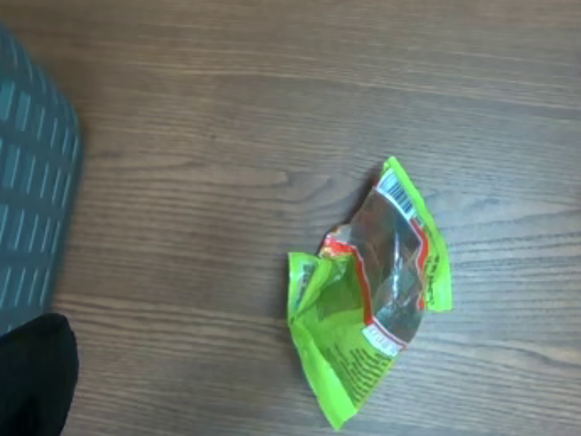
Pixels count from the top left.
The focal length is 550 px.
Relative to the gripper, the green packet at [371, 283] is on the right.
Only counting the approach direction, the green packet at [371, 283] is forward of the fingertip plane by 25 centimetres.
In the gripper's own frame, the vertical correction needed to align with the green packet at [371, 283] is 19 centimetres down.
